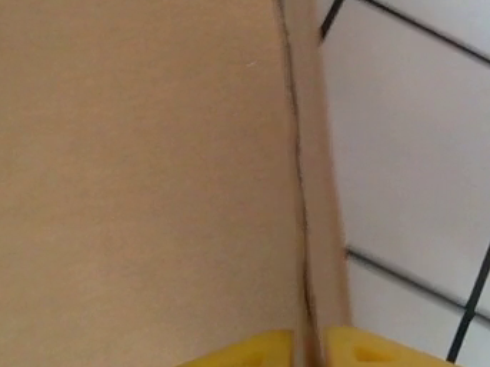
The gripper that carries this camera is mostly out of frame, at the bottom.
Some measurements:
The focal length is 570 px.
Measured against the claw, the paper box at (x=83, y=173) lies left.
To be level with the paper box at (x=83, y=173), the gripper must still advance 11.0 cm.
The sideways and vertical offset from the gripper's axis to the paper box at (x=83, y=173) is 8.0 cm to the left and 2.6 cm down.
